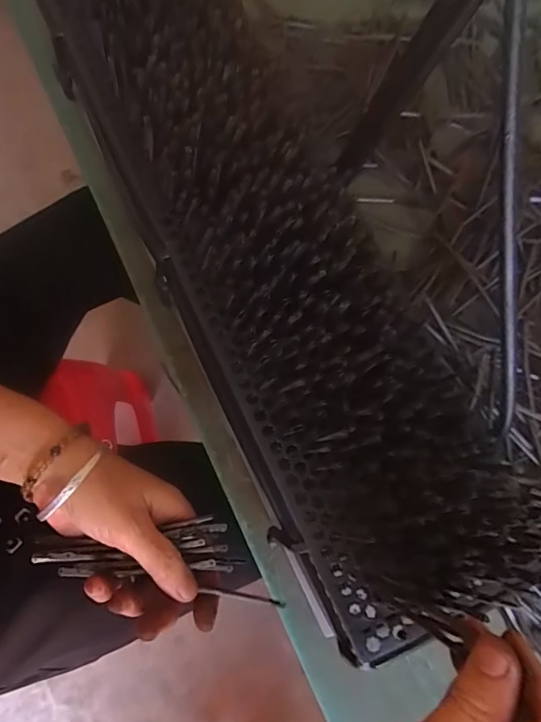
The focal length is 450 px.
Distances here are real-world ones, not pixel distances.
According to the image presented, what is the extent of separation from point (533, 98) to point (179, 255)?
0.419 m

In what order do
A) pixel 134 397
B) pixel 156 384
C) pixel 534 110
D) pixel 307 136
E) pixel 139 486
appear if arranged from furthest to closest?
pixel 156 384, pixel 134 397, pixel 534 110, pixel 307 136, pixel 139 486

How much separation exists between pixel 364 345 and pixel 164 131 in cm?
20.0

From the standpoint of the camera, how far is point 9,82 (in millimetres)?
1032

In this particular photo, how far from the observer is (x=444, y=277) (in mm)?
445

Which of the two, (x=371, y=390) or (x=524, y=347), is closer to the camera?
(x=371, y=390)

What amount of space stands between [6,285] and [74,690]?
805 millimetres

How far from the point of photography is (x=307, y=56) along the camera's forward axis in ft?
1.544

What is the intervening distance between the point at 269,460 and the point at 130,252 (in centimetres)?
22.7

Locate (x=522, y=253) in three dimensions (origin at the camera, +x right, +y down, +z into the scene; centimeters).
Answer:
(20.8, -9.5, 46.4)

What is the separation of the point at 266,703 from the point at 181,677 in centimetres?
16.7

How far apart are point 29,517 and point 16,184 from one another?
90.9cm

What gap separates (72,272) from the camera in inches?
21.35

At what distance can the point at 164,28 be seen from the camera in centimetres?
31.1

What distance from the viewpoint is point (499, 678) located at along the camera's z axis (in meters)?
0.211

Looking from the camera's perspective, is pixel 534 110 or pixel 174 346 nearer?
pixel 174 346

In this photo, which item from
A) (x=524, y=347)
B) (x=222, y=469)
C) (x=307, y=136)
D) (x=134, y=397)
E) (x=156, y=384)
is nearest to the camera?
(x=307, y=136)

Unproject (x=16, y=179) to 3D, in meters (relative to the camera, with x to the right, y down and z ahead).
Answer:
(-0.613, -0.428, 0.951)

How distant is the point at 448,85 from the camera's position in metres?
0.513

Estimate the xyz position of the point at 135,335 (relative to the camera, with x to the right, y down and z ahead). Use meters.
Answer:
(-0.335, -0.059, 1.004)

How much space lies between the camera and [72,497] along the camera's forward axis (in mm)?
236

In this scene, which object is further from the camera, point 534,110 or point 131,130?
point 534,110

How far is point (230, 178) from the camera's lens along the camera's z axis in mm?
301
